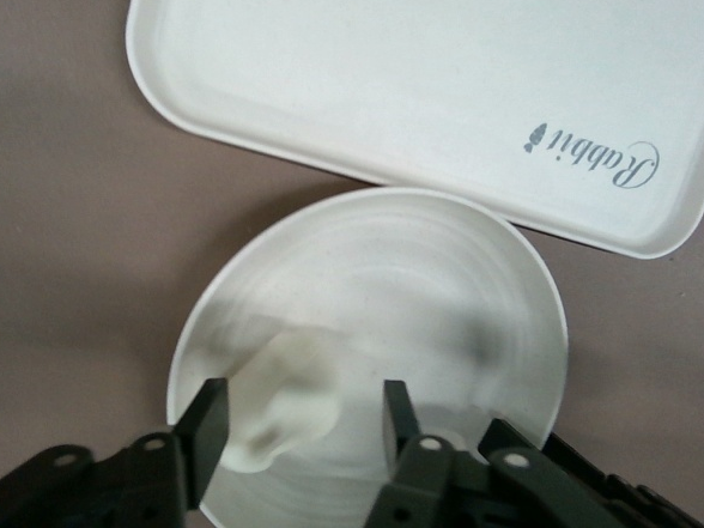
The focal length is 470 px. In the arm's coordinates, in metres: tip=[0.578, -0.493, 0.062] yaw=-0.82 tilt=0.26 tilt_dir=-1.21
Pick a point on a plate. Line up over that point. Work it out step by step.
Plate: at (426, 293)
Spot straight below the gripper: (284, 364)
Offset right in the image ≈ 0.075 m
Offset up in the image ≈ 0.023 m
Image right, in the arm's axes = (cos(yaw), sin(yaw)) = (cos(-0.82), sin(-0.82)) = (0.682, -0.731)
Image up, in the arm's axes = (-sin(yaw), cos(yaw)) = (0.731, 0.682)
Move = offset right × image right + offset up × image up = 0.075 × (0.682, -0.731) + 0.023 × (0.731, 0.682) = (0.068, -0.039) m
New position = tip + move = (0.578, -0.493) + (0.068, -0.039) = (0.646, -0.532) m
Length of the move = √(0.068² + (-0.039)²) = 0.078 m
Lined up before moving (within 0.02 m)? 0.078 ≥ 0.02, so no
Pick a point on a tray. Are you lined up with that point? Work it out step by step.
Tray: at (535, 88)
Spot straight below the gripper: (284, 364)
Offset right in the image ≈ 0.129 m
Offset up in the image ≈ 0.123 m
Image right, in the arm's axes = (cos(yaw), sin(yaw)) = (cos(-0.82), sin(-0.82)) = (0.682, -0.731)
Image up, in the arm's axes = (-sin(yaw), cos(yaw)) = (0.731, 0.682)
Move = offset right × image right + offset up × image up = 0.129 × (0.682, -0.731) + 0.123 × (0.731, 0.682) = (0.178, -0.010) m
New position = tip + move = (0.578, -0.493) + (0.178, -0.010) = (0.756, -0.503) m
Length of the move = √(0.178² + (-0.010)²) = 0.178 m
Lined up (within 0.02 m)? 0.178 ≥ 0.02, so no
